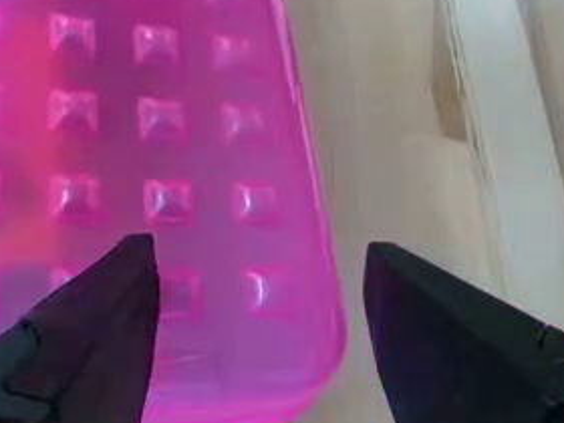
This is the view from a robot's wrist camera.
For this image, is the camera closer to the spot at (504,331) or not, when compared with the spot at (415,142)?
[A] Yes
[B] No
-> A
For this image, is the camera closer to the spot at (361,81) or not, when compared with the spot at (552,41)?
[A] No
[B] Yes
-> B
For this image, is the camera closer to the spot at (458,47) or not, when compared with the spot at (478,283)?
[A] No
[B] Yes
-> A
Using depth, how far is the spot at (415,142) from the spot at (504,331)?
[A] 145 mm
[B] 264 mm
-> A
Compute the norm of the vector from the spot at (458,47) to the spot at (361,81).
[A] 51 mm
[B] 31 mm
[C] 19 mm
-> A
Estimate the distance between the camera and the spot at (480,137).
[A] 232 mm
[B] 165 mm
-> A
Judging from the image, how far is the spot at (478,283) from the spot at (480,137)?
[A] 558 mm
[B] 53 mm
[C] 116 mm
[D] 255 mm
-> B
